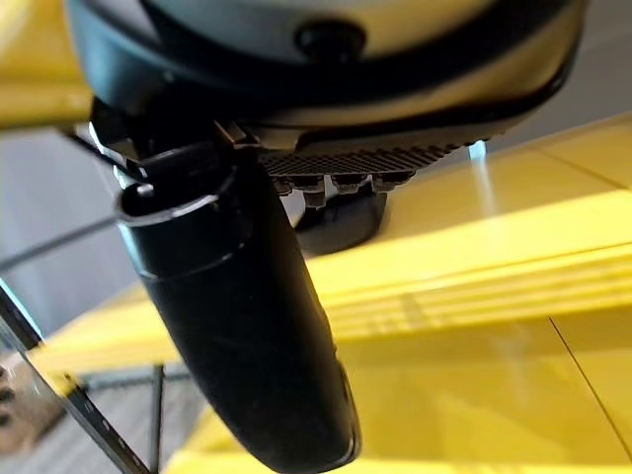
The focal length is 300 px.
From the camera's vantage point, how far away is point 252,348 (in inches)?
2.62

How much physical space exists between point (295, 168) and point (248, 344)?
4.3cm

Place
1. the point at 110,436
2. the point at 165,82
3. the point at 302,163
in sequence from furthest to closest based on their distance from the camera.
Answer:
the point at 110,436 > the point at 302,163 > the point at 165,82

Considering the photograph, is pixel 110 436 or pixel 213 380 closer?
pixel 213 380

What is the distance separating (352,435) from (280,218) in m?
0.070

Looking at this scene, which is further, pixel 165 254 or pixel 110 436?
pixel 110 436

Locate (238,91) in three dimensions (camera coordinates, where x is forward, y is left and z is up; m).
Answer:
(0.050, 0.013, 0.026)

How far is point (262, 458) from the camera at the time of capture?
0.268ft

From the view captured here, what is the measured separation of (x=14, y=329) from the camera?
55.2 cm

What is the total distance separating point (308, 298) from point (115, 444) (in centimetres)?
83.5

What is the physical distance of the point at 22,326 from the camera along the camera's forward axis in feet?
1.837

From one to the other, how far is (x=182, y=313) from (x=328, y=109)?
4.9cm

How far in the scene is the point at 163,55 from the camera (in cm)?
4.7

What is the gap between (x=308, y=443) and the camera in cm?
8.2

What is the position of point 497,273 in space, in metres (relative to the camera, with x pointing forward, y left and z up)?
(0.236, -0.144, -0.021)

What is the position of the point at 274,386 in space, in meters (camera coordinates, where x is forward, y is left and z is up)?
(0.072, 0.010, -0.034)

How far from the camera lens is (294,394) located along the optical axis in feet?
0.245

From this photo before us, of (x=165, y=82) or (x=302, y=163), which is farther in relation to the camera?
(x=302, y=163)

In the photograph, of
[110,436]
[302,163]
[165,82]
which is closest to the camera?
[165,82]

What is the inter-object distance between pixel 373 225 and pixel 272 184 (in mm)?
331

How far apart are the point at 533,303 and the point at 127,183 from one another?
280 millimetres

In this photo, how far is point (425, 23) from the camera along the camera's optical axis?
0.041m

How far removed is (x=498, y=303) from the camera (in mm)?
243
